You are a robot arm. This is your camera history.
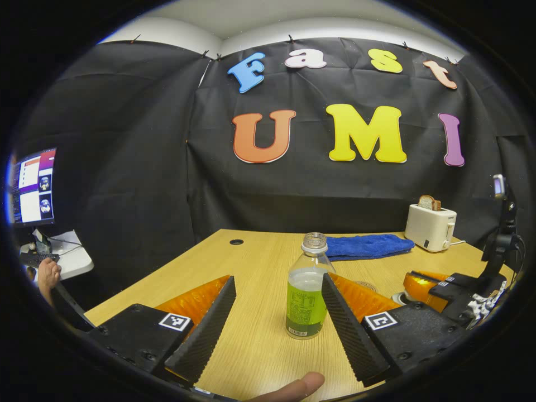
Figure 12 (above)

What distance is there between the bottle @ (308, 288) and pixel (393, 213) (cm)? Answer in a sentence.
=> The vector from the bottle @ (308, 288) to pixel (393, 213) has a length of 63.3 centimetres.
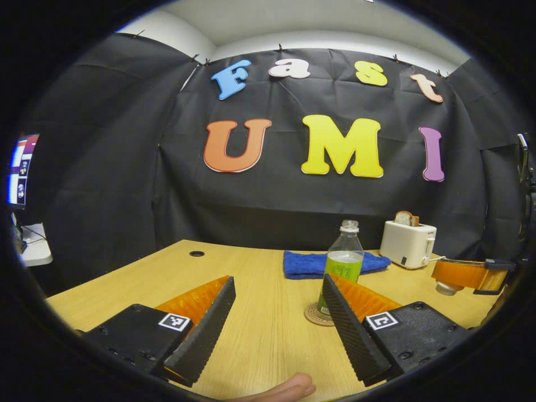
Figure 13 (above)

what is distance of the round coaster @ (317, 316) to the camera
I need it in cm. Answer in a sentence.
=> Relative to the camera, the round coaster @ (317, 316) sits at a depth of 23.4 centimetres.
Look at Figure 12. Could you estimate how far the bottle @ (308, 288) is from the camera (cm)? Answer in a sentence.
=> The bottle @ (308, 288) appears at a camera distance of 16.0 centimetres.
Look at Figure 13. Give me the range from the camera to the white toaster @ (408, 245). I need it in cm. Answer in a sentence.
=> In camera coordinates, the white toaster @ (408, 245) has a depth of 40.7 centimetres.
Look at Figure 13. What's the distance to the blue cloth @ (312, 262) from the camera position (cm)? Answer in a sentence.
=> The distance between the camera and the blue cloth @ (312, 262) comes out to 46.1 centimetres.
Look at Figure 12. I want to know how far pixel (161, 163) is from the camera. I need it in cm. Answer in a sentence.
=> The distance from the camera to pixel (161, 163) is 67.3 centimetres.
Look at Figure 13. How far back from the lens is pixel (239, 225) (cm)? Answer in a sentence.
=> Relative to the camera, pixel (239, 225) sits at a depth of 67.3 centimetres.
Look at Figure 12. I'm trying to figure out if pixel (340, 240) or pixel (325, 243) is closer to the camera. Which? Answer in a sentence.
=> Of pixel (340, 240) and pixel (325, 243), the shallower in depth is pixel (325, 243).
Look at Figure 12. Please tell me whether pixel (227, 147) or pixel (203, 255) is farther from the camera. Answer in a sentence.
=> Of the pair pixel (227, 147) and pixel (203, 255), the one farther out is pixel (227, 147).
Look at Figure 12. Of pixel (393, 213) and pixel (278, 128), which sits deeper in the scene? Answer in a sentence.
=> Depth comparison of pixel (393, 213) and pixel (278, 128): the farther is pixel (278, 128).
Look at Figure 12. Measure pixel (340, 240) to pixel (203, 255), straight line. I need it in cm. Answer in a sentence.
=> The vector from pixel (340, 240) to pixel (203, 255) has a length of 43.9 centimetres.
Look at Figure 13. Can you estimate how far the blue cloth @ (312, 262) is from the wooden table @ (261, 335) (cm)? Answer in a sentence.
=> As the crow flies, the wooden table @ (261, 335) to the blue cloth @ (312, 262) is 30.1 centimetres.
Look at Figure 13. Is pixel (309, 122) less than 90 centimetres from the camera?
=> Yes
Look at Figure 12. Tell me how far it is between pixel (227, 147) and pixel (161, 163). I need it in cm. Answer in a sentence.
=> The distance separating pixel (227, 147) and pixel (161, 163) is roughly 31.1 centimetres.
